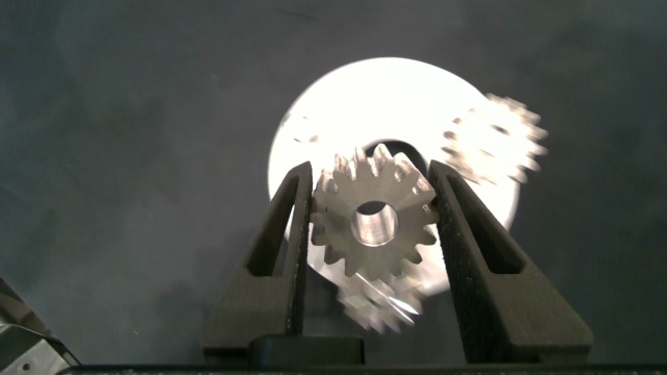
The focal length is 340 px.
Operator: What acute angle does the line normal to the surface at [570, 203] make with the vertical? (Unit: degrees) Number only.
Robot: 0
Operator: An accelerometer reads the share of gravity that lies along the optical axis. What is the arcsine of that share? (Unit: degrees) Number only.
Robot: 79
